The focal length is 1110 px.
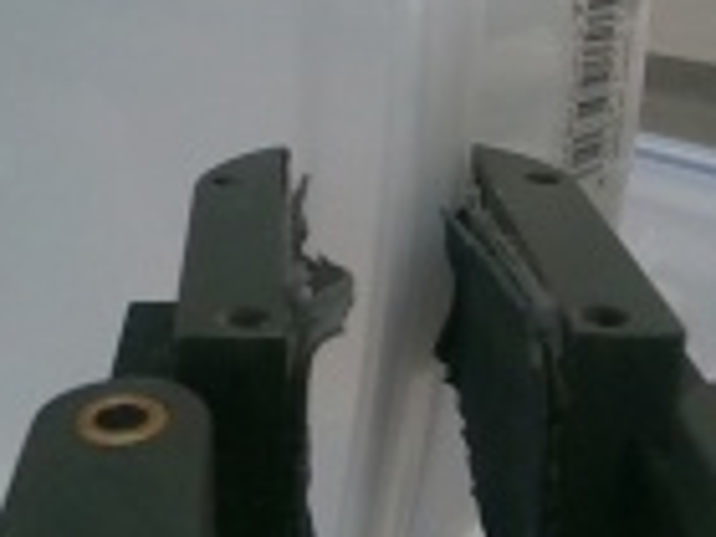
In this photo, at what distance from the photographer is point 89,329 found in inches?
6.32

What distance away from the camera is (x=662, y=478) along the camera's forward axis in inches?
2.90

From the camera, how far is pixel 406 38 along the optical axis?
98mm

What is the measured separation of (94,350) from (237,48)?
0.204ft

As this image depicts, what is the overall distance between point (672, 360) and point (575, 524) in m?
0.013

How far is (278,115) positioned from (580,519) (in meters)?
0.054

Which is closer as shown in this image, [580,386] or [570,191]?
[580,386]

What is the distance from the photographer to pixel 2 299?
0.169 metres

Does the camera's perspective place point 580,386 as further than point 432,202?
No

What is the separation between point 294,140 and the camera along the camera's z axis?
11.4 cm

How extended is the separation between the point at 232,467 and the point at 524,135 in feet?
0.196

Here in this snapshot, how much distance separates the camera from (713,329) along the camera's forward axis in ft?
0.653

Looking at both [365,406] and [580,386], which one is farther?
[365,406]

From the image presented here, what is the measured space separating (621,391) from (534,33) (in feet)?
0.172

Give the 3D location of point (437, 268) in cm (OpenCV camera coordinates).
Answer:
(0.8, 0.0, 11.0)

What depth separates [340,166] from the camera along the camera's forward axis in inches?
4.27

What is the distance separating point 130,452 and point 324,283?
4.2cm

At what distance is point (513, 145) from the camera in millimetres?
120

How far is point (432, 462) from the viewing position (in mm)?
127

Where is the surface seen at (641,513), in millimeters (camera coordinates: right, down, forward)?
(19, 17, 79)

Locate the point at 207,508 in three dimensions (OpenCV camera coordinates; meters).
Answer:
(-0.008, 0.013, 0.062)
